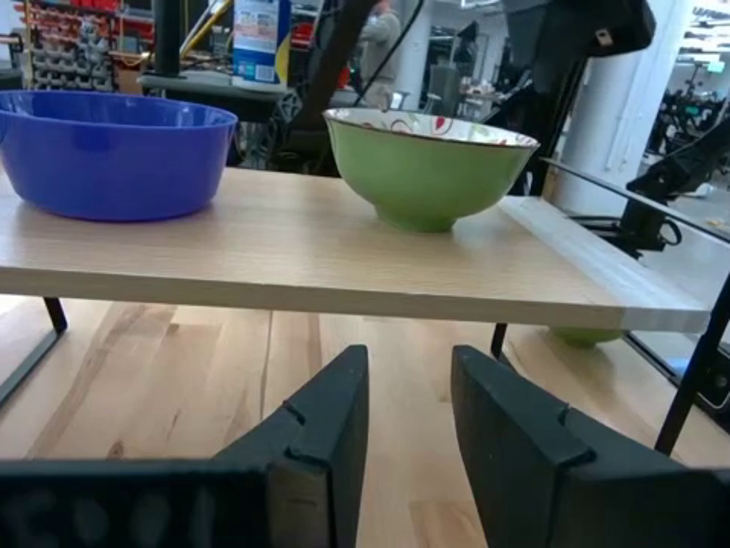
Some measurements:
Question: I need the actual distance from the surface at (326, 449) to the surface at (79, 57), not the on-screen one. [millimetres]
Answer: Approx. 2924 mm

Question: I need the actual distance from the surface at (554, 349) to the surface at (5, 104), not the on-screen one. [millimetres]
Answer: Approx. 470 mm

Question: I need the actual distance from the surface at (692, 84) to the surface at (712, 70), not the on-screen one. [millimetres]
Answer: Approx. 148 mm

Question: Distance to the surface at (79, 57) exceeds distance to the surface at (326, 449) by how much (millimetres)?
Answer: Approx. 2335 mm

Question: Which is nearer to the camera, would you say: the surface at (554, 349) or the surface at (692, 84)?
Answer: The surface at (554, 349)

